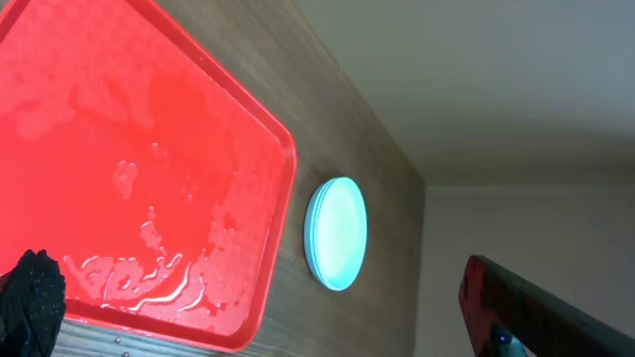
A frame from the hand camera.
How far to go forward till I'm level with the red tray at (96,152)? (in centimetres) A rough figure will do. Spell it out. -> Twenty-five centimetres.
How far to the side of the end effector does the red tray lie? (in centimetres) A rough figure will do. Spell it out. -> Fifteen centimetres to the left.
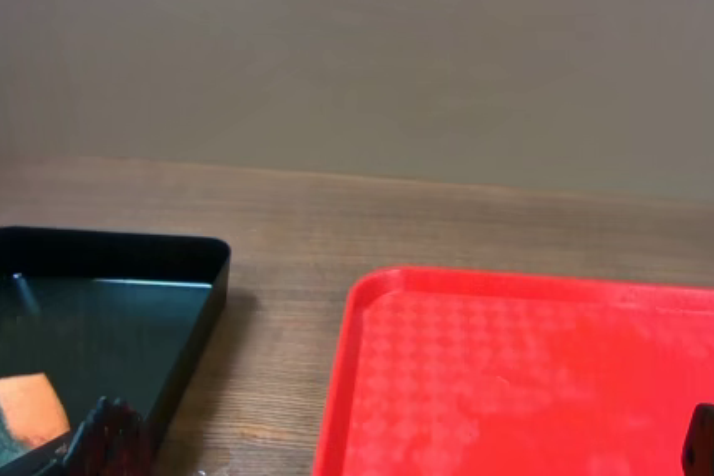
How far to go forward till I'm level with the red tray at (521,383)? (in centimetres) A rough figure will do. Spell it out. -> Twenty centimetres.
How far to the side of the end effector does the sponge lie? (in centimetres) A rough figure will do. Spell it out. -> Eighteen centimetres to the left.
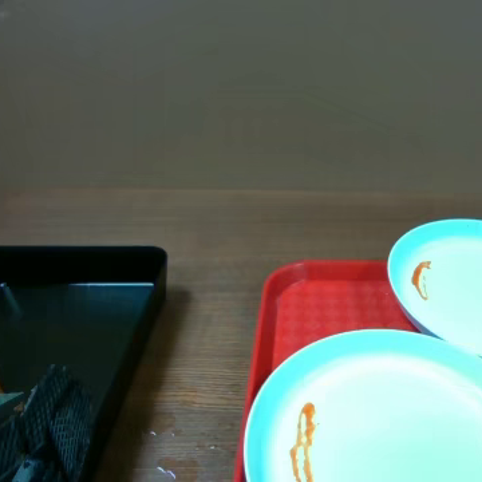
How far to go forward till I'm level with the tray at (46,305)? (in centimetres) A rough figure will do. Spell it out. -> Twenty-five centimetres.
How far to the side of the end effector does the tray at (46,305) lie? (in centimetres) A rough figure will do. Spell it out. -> Twenty-three centimetres to the left.
